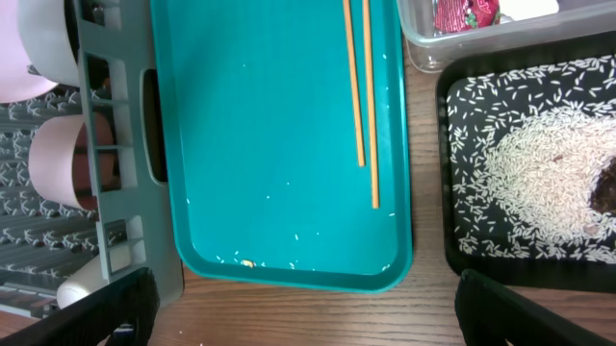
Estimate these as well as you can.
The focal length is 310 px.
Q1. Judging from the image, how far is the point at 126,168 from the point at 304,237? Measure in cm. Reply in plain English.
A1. The distance from the point at 126,168 to the point at 304,237 is 23.2 cm.

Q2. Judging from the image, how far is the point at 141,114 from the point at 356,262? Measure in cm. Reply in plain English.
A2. The distance from the point at 141,114 to the point at 356,262 is 31.7 cm.

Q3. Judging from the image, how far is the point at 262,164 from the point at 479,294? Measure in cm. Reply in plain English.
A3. The distance from the point at 262,164 to the point at 479,294 is 30.6 cm.

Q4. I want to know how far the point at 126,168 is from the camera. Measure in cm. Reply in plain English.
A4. Along the camera's viewing axis, the point at 126,168 is 37.8 cm out.

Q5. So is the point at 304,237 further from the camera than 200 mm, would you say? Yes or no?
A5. yes

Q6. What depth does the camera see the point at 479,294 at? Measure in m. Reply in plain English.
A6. Looking through the camera, the point at 479,294 is about 0.082 m away.

